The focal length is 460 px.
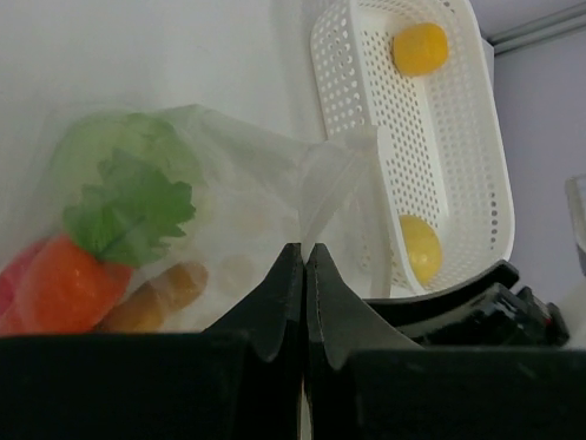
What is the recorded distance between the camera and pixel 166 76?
37.0 centimetres

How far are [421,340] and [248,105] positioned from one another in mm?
313

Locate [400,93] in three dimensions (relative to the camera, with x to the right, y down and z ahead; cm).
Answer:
(13.4, -15.8, 56.5)

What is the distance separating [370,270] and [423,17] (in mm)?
322

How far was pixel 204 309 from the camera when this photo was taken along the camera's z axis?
0.379m

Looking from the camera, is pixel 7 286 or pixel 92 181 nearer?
pixel 7 286

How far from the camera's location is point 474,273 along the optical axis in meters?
0.523

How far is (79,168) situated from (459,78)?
45.4 centimetres

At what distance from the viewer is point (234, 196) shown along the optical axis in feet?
1.327

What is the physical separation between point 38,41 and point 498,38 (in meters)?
0.732

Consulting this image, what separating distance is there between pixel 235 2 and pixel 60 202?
23.9cm

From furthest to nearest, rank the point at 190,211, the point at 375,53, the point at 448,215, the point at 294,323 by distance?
the point at 448,215, the point at 375,53, the point at 190,211, the point at 294,323

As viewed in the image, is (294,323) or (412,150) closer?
(294,323)

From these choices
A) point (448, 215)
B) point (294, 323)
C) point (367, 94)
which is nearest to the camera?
point (294, 323)

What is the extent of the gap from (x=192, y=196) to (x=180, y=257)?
5.1cm

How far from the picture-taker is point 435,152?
60.2 cm

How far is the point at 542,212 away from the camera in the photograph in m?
0.691

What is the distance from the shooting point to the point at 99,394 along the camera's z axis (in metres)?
0.033

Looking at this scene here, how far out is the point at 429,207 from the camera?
590 millimetres

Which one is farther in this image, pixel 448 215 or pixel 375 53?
pixel 448 215

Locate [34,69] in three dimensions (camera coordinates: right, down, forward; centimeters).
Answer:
(-17.5, -10.2, 30.8)

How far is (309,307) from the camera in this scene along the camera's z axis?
0.317ft

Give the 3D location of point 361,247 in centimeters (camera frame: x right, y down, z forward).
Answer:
(7.0, 2.7, 47.2)
